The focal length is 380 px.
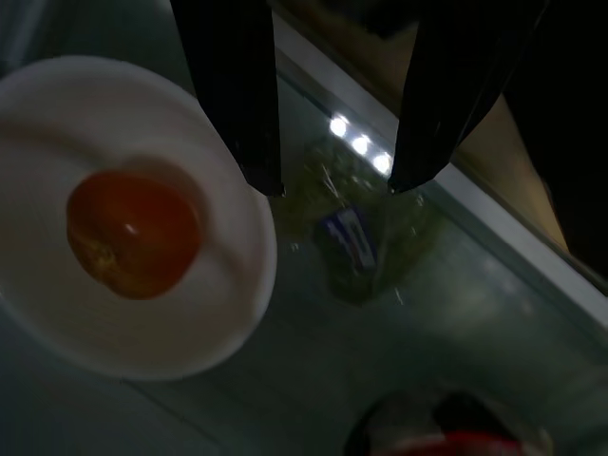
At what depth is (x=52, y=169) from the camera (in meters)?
0.194

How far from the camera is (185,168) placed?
0.197m

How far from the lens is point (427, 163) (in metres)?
0.086

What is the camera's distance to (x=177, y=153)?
0.639 feet

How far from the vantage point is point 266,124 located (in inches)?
3.20

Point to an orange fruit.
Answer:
(135, 235)

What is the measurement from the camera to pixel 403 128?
0.087 meters

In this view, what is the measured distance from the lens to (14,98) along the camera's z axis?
6.53 inches
